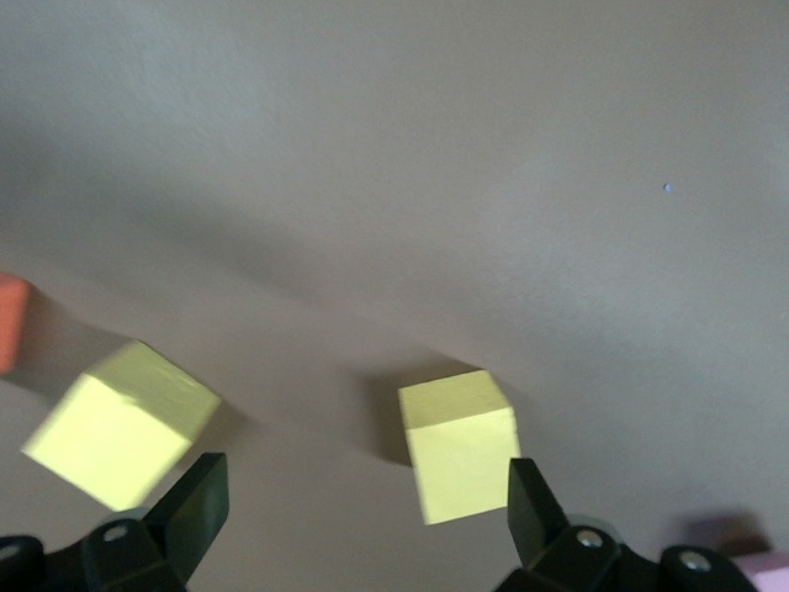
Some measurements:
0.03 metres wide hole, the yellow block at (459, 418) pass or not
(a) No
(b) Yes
a
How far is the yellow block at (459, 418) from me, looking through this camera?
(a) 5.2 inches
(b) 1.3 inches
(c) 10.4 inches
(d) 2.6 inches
c
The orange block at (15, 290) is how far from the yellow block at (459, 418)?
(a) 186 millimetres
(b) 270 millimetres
b
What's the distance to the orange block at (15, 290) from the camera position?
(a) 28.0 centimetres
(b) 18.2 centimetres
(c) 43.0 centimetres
a
